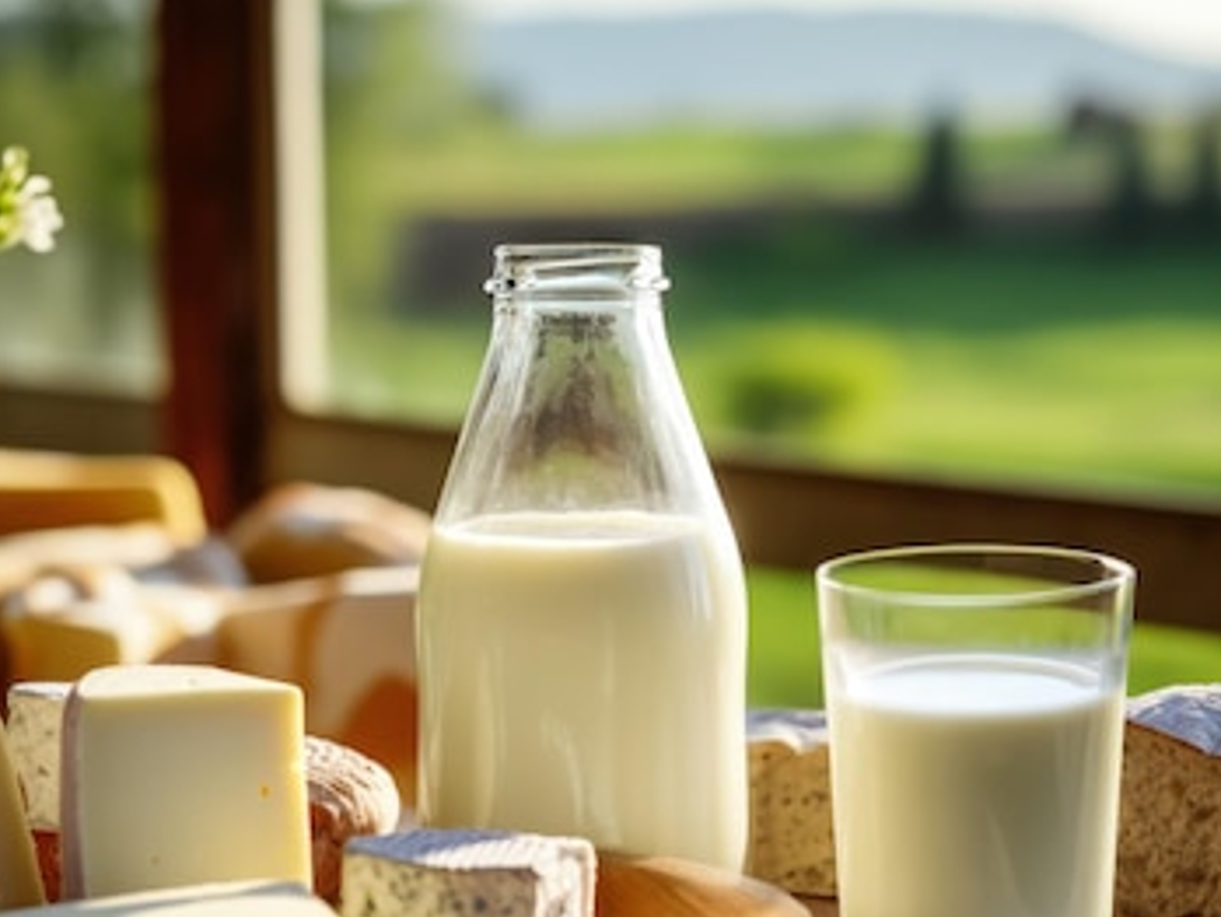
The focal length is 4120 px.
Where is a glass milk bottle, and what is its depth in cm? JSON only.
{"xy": [582, 582], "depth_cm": 106.3}
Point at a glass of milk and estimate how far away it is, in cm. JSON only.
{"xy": [974, 782], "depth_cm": 99.4}
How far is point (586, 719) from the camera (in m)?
1.068
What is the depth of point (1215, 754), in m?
1.078
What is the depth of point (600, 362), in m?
1.074
